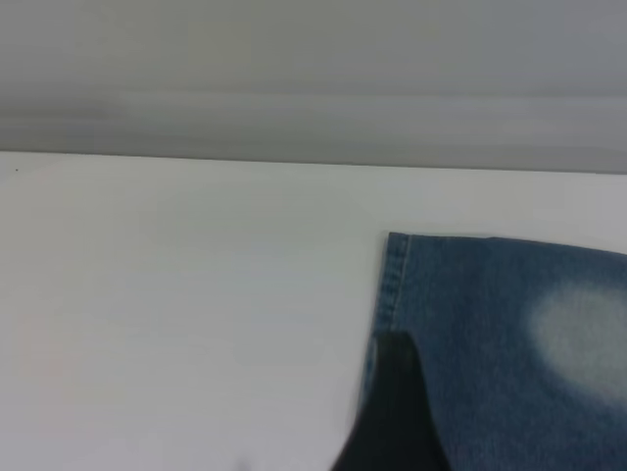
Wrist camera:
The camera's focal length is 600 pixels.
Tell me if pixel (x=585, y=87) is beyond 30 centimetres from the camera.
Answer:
yes
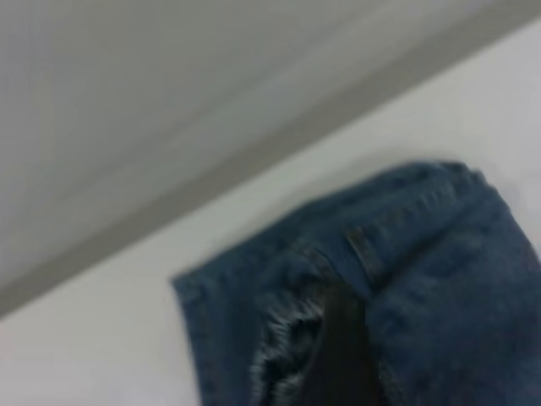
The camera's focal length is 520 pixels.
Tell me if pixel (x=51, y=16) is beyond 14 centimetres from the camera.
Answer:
yes
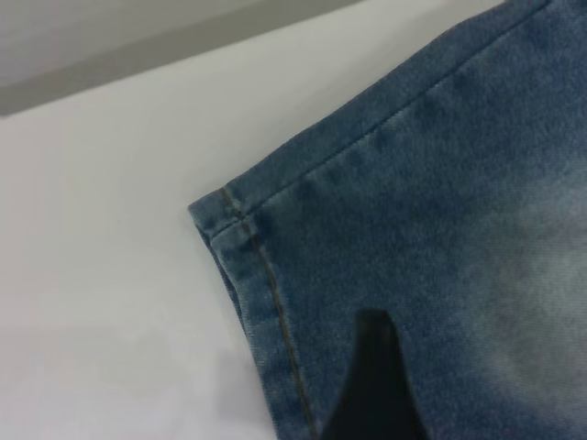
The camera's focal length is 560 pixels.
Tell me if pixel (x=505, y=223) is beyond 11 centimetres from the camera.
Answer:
yes
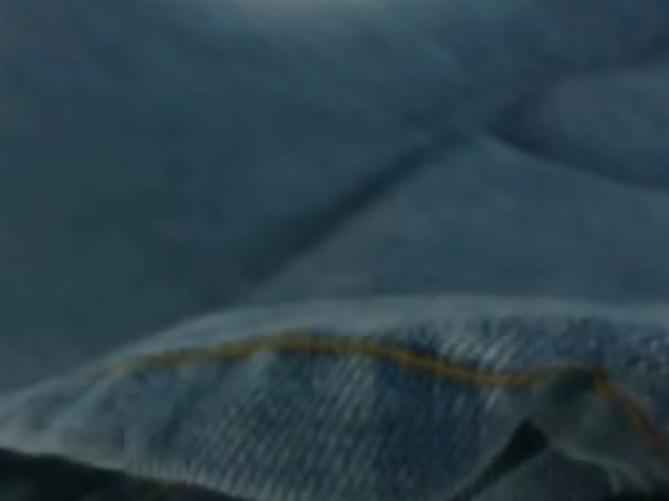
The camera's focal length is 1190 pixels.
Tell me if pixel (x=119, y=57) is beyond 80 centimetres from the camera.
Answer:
no
